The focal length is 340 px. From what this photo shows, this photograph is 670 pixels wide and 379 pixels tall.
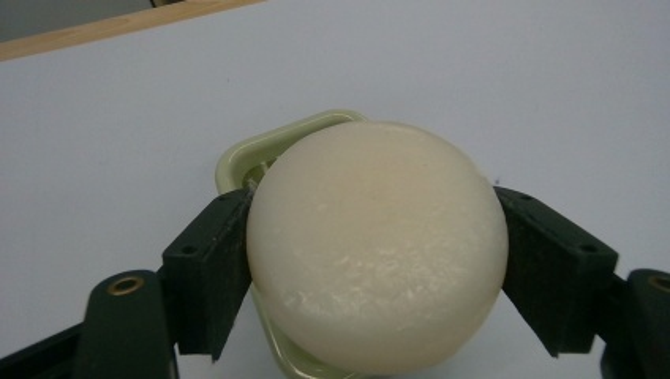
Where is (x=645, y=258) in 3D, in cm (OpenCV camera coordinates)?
(15.7, 3.5, 17.2)

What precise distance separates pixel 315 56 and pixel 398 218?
21.6 cm

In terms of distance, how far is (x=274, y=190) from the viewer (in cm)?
8.5

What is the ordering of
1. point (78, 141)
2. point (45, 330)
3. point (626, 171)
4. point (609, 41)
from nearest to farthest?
point (45, 330) < point (626, 171) < point (78, 141) < point (609, 41)

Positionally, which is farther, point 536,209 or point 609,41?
point 609,41

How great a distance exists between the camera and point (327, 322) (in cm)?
6.9

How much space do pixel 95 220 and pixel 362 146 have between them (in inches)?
7.21

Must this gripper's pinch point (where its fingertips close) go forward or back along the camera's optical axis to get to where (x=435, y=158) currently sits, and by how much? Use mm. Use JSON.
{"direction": "back", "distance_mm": 27}

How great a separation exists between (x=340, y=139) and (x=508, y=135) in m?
0.17

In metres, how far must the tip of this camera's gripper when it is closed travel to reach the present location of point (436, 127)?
0.13

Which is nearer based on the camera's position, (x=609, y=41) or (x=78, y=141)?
(x=78, y=141)

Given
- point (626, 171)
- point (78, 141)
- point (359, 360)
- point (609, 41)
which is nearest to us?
point (359, 360)

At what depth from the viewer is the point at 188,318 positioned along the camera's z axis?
6.8 centimetres

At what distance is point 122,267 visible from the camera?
0.18m

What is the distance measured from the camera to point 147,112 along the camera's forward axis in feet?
0.78

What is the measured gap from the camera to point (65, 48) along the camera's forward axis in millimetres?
280

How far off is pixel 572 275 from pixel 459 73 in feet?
0.69

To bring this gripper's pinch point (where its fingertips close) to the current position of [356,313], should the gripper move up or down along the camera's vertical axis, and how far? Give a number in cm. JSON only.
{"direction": "down", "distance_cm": 1.7}

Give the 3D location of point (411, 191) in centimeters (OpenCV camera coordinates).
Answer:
(1.8, 0.0, 8.1)

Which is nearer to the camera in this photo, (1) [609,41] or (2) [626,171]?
(2) [626,171]

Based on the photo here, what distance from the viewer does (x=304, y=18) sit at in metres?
0.29

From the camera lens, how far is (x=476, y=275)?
7.3 centimetres

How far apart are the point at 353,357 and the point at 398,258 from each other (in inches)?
0.87

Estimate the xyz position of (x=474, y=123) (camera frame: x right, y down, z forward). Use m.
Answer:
(0.090, -0.043, 0.222)

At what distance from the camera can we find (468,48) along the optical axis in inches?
10.22

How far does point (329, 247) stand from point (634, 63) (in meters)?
0.29

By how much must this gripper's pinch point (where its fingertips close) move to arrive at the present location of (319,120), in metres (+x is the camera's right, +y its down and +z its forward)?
(-0.018, -0.045, 0.073)
